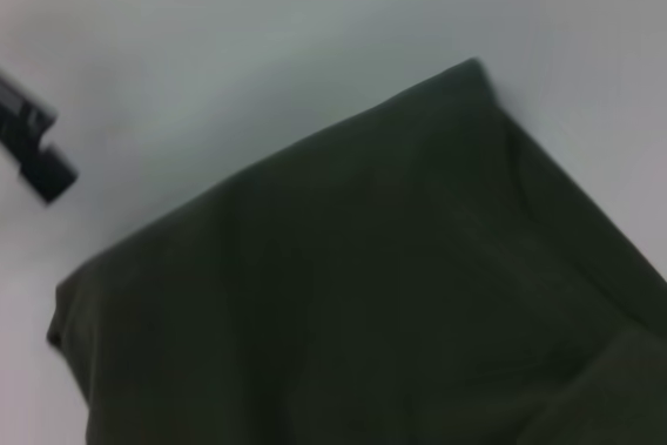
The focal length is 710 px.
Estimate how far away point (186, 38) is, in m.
0.427
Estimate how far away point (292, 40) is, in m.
0.417
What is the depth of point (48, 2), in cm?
45.7
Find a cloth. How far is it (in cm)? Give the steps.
Position in the image: (385, 291)
Opposite edges: (102, 253), (639, 253)
Size in the image = 639 − 102 = 537 px
Physical size ≈ 24.6 cm
Depth = focal length × physical size ÷ size in the image = 710 × 24.6 ÷ 537 = 32.5 cm
